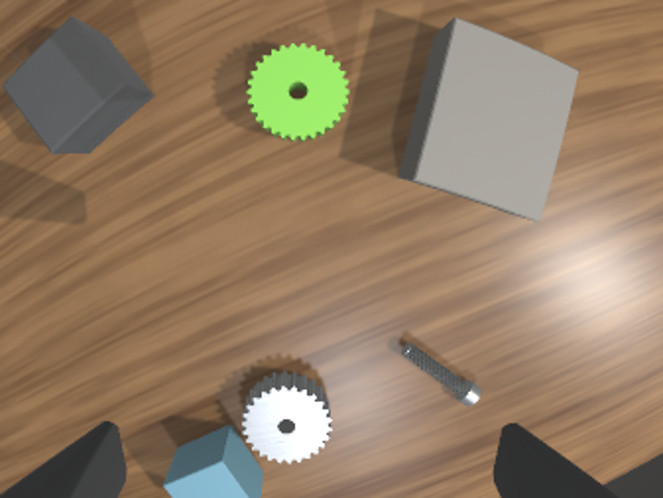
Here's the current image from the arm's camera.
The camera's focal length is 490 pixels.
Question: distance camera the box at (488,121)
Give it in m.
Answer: Approximately 0.192 meters

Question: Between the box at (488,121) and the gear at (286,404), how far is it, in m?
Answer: Approximately 0.159 meters

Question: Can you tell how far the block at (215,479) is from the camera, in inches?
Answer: Approximately 8.3 inches

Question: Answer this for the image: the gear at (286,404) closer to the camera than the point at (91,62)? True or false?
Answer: False

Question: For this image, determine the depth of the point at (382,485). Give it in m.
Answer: Approximately 0.257 meters

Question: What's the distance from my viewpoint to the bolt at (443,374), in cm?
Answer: Approximately 23.7 centimeters

